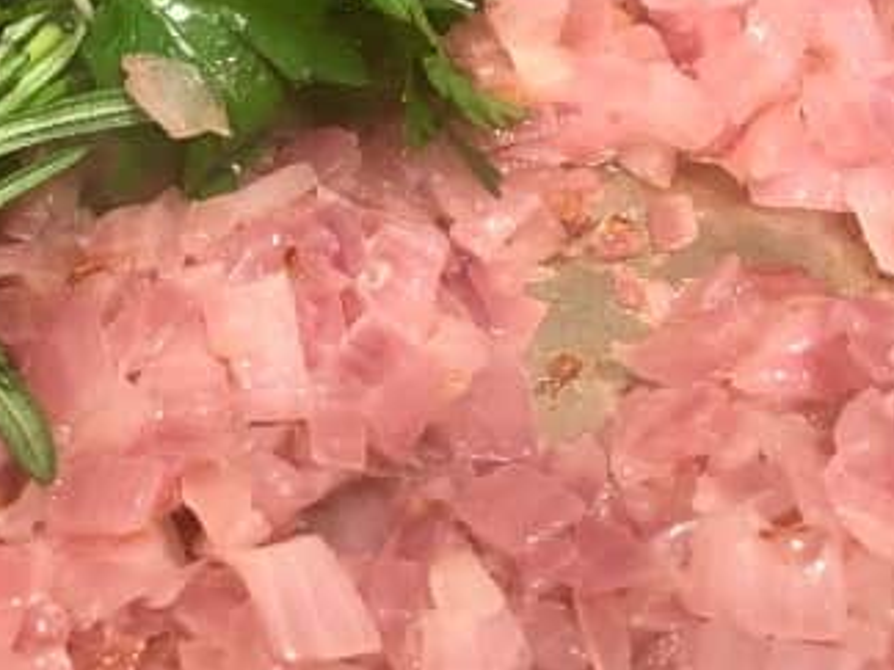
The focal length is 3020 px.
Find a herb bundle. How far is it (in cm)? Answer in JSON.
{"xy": [37, 1], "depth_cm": 29.7}
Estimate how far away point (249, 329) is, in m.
0.301
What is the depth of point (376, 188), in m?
0.323
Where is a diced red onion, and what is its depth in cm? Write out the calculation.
Position in the image: (307, 602)
Endpoints: (235, 550), (360, 654)
Size in the image = sqrt((360 - 235)^2 + (654 - 550)^2) = 163 px
Real size ≈ 1.5 cm
Distance from the camera = focal length * real size / size in the image = 3020 * 1.5 / 163 = 27.8 cm
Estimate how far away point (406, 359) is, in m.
0.302
